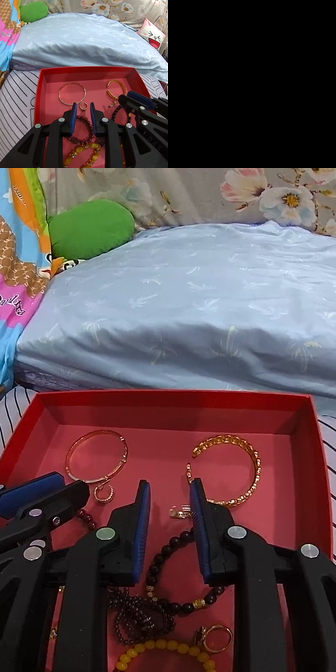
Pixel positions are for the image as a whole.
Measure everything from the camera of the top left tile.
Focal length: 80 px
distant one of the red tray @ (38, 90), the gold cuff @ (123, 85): the gold cuff
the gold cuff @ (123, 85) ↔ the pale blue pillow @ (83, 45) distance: 17.9 centimetres
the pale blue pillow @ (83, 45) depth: 24.5 centimetres
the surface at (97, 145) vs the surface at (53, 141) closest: the surface at (53, 141)
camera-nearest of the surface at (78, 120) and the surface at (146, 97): the surface at (146, 97)
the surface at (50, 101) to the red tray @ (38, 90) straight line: 4.2 centimetres
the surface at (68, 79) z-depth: 18.2 centimetres
